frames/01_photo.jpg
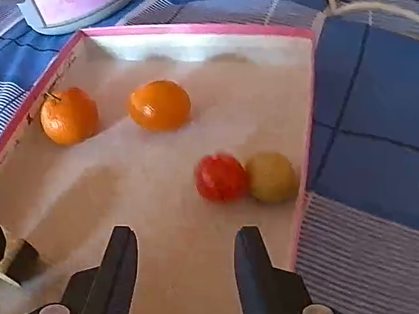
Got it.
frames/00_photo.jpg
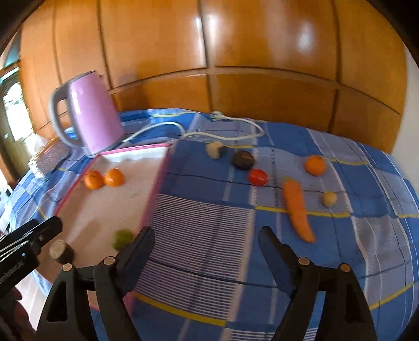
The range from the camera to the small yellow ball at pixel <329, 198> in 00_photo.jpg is 7.5 in.
